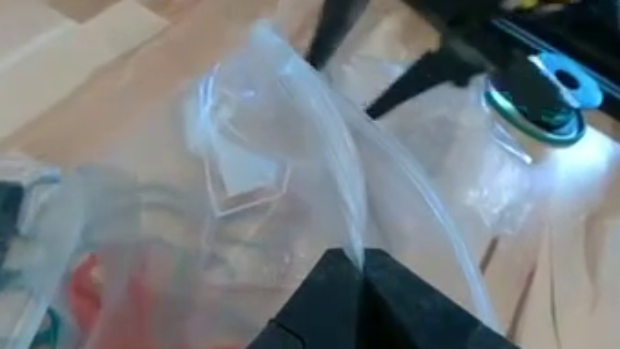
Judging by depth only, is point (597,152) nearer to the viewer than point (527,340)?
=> no
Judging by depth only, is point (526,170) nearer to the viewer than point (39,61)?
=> no
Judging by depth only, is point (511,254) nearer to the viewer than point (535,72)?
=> yes
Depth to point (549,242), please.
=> about 16.8 inches
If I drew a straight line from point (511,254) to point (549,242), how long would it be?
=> about 1.6 inches
